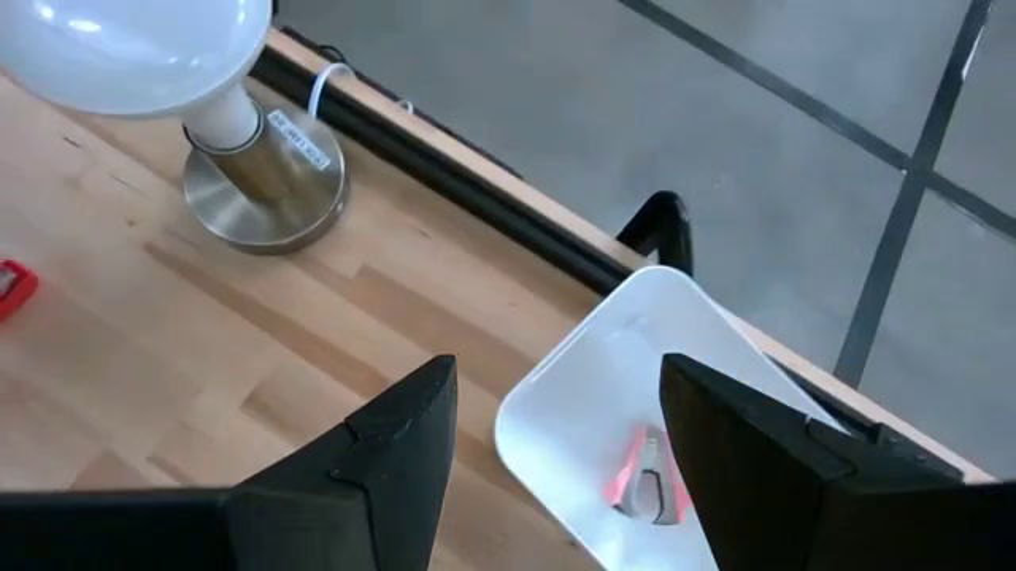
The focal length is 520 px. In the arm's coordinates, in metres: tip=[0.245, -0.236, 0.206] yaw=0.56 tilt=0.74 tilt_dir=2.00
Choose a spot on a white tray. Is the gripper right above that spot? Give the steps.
White tray: at (573, 411)
Where the gripper would land: (507, 432)
Gap right in the image ≈ 0.049 m
Gap up in the image ≈ 0.019 m
Image right, in the arm's axes = (cos(yaw), sin(yaw)) = (cos(0.56), sin(0.56)) = (0.847, 0.531)
Image up, in the arm's axes = (-sin(yaw), cos(yaw)) = (-0.531, 0.847)
Move = gap right · image right + gap up · image up = 0.049 · (0.847, 0.531) + 0.019 · (-0.531, 0.847) = (0.031, 0.042) m
Goal = tip + move = (0.245, -0.236) + (0.031, 0.042) = (0.276, -0.194) m
Length of the move = √(0.031² + 0.042²) = 0.052 m
Lined up (within 0.02 m)? 0.052 ≥ 0.02, so no
